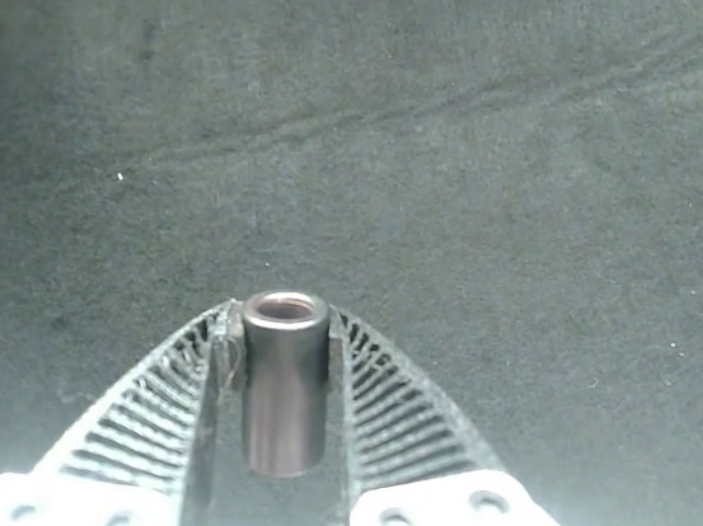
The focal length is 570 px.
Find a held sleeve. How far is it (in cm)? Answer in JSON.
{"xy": [284, 404], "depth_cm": 12.5}
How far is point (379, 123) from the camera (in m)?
0.23
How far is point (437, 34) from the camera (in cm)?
23.9
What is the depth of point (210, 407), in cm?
10.2
